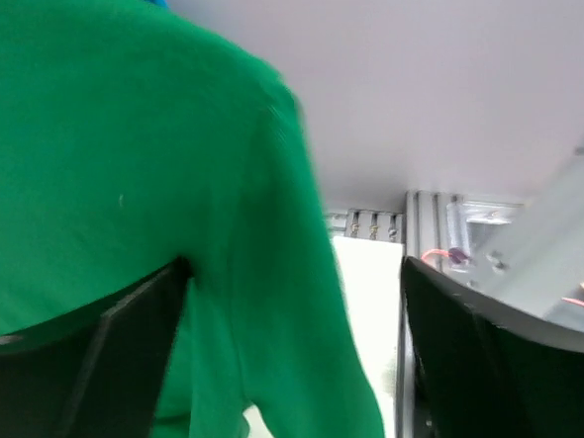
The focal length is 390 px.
Depth order question: does pixel 536,437 come after pixel 441,351 going away from the camera? Answer yes or no.
=> No
Depth order question: does pixel 296,10 come after pixel 563,212 going away from the camera? Answer yes or no.
=> Yes
Depth order question: does pixel 501,70 come after pixel 530,373 going away from the camera? Answer yes or no.
=> Yes
